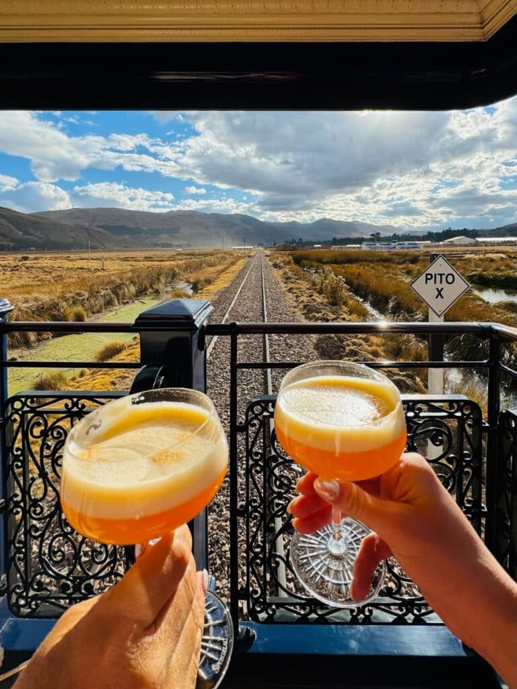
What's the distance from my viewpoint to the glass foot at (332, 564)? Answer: 15.7 inches
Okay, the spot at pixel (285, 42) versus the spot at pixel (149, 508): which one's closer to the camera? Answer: The spot at pixel (149, 508)
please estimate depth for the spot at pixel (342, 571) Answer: 15.6 inches
